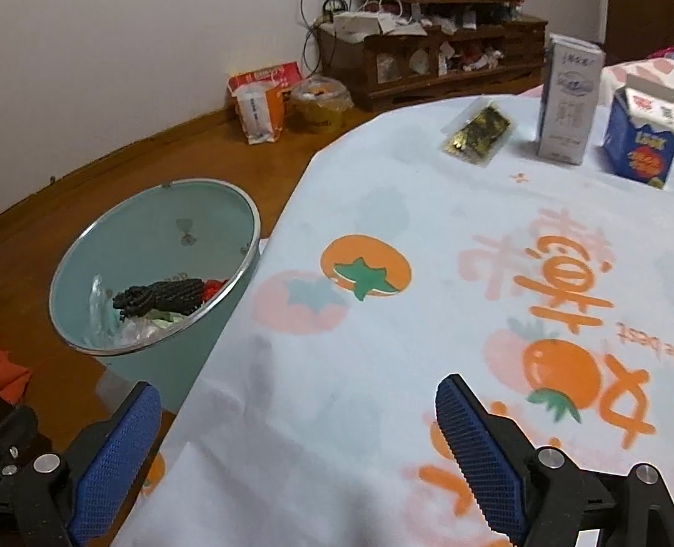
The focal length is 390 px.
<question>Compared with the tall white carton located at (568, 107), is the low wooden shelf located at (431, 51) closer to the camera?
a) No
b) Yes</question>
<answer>a</answer>
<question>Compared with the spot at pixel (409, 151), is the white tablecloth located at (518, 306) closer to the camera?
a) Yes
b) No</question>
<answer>a</answer>
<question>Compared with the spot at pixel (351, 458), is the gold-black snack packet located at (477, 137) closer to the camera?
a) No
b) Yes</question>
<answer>a</answer>
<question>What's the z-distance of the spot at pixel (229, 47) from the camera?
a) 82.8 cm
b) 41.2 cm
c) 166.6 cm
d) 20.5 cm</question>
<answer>c</answer>
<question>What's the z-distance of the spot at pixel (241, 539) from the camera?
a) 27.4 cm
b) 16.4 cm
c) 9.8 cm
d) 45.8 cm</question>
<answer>b</answer>
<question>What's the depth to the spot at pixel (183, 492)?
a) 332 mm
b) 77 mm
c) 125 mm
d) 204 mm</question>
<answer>d</answer>
